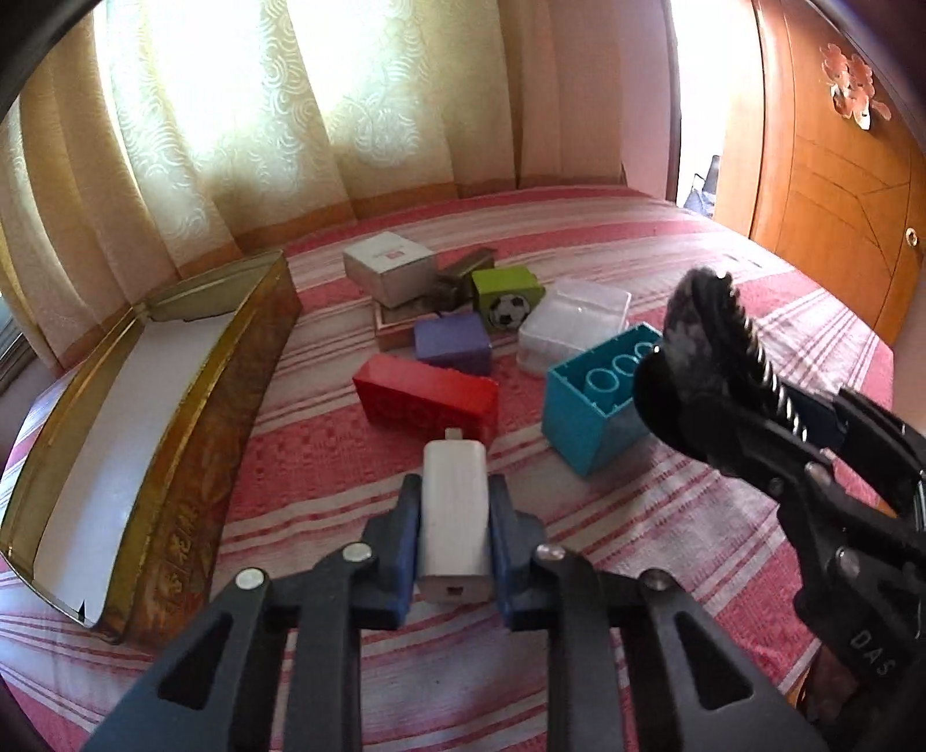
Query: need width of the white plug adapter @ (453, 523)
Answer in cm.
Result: 1.9 centimeters
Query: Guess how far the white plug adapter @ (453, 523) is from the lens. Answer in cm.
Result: 9.5 centimeters
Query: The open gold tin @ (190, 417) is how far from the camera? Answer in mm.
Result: 125 millimeters
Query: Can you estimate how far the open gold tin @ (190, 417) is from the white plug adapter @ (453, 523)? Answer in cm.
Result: 12.3 centimeters
